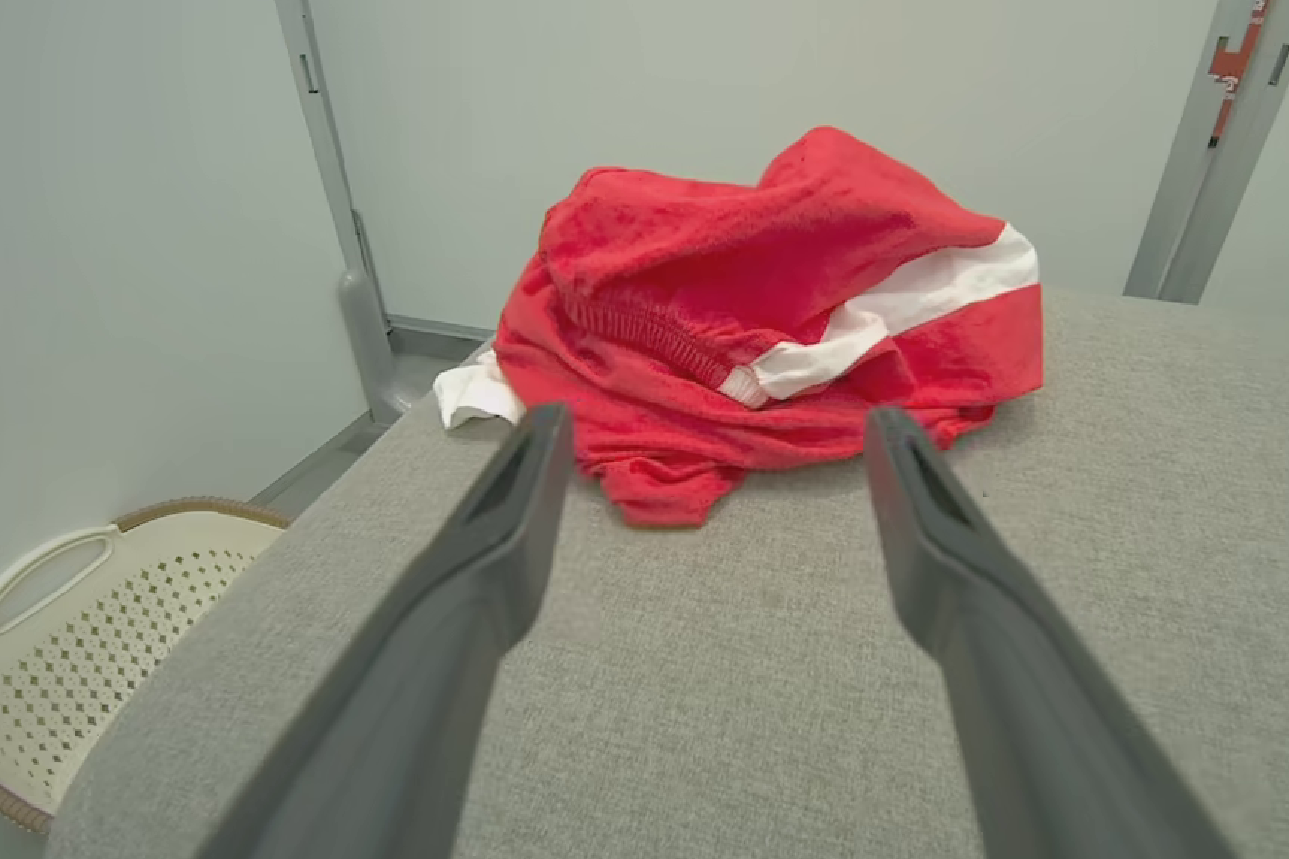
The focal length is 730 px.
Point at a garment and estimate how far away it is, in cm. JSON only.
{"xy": [772, 309], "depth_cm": 30.3}
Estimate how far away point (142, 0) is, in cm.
52.5
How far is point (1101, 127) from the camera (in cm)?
68.8
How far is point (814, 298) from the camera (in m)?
0.306
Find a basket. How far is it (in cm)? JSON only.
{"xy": [85, 638], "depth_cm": 56.7}
